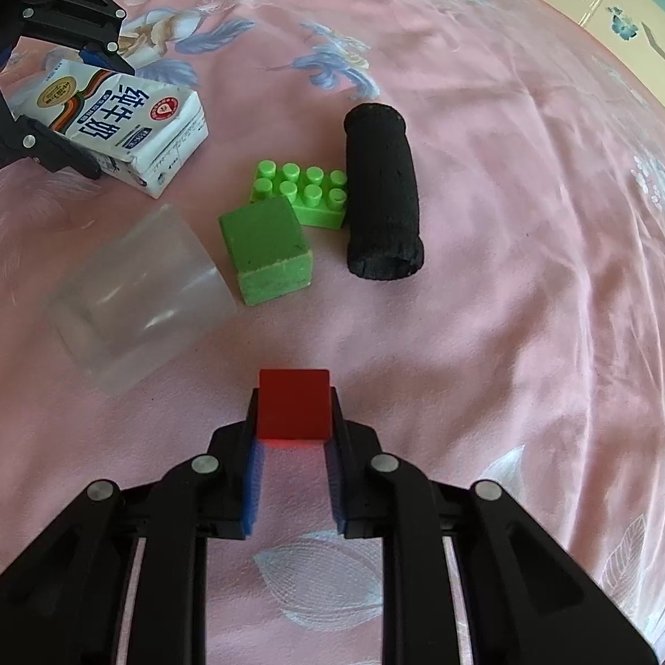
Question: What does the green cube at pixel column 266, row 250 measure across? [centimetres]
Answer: 2.8 centimetres wide.

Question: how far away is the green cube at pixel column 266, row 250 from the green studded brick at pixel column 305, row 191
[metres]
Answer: 0.038 metres or so.

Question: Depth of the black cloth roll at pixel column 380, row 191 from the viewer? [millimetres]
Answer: It's about 131 millimetres away.

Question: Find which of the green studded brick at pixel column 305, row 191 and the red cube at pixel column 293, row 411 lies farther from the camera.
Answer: The green studded brick lies farther out.

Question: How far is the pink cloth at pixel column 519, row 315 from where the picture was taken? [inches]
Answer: Approximately 5.7 inches.

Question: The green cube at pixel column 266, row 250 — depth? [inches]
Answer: Close to 4.8 inches.

